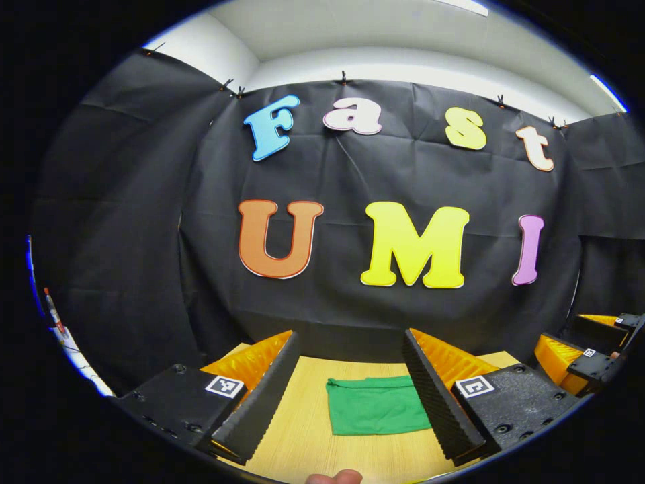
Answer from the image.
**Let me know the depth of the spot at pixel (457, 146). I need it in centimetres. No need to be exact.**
Approximately 59 centimetres.

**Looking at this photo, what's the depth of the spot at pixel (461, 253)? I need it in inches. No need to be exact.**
The camera is 22 inches from the spot at pixel (461, 253).

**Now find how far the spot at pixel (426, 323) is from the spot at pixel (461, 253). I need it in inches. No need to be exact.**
Just about 11 inches.

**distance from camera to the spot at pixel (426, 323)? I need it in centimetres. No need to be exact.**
Its depth is about 56 centimetres.

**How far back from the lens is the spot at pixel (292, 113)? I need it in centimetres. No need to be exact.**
The spot at pixel (292, 113) sits about 71 centimetres away.

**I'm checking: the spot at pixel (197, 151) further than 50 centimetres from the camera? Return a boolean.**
true

